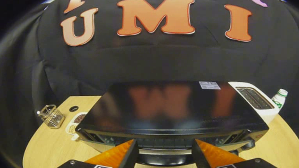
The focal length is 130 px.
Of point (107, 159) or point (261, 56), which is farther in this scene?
point (261, 56)

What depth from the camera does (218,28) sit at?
49.6 cm

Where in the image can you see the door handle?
(164, 157)

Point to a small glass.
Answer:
(51, 115)

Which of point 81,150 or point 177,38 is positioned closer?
point 81,150

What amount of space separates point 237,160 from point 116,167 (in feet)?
0.343

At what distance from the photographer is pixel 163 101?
0.278 m

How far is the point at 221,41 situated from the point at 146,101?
0.521 metres

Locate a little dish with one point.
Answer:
(76, 123)

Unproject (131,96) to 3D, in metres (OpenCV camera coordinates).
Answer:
(-0.047, 0.034, 0.320)

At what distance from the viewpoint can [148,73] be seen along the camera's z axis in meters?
0.689

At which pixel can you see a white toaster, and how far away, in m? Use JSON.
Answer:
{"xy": [255, 99], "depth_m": 0.328}

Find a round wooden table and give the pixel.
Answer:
(286, 141)

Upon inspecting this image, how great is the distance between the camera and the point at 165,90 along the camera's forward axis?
0.328 metres

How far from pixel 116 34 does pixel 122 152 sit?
0.625 m

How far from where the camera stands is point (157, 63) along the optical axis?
0.647 metres

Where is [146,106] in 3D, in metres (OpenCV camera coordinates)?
(-0.008, 0.054, 0.267)

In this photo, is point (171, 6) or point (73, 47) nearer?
point (171, 6)

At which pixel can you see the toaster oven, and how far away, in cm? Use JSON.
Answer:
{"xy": [172, 117], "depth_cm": 22.1}

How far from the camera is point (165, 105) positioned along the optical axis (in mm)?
263

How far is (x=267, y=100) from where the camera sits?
30.5 cm

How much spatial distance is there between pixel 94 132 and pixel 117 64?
1.769 feet

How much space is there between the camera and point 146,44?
60.5 cm
